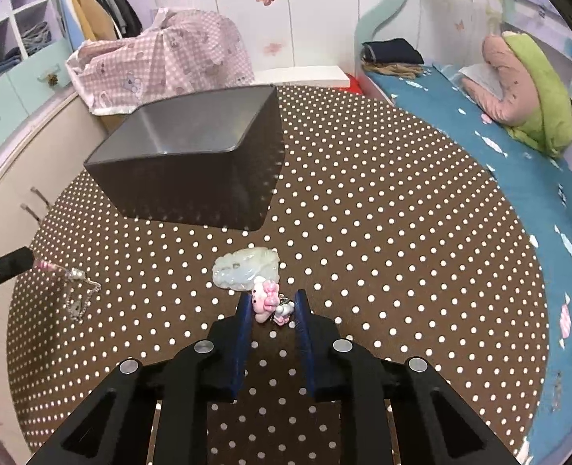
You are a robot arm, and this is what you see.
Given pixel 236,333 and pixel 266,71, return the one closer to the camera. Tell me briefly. Pixel 236,333.
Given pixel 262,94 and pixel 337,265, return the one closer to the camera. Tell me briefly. Pixel 337,265.
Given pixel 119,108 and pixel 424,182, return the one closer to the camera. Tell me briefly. Pixel 424,182.
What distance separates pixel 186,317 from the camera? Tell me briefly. Pixel 186,317 sits about 14.0 cm away.
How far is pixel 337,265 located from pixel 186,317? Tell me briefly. approx 10.2 cm
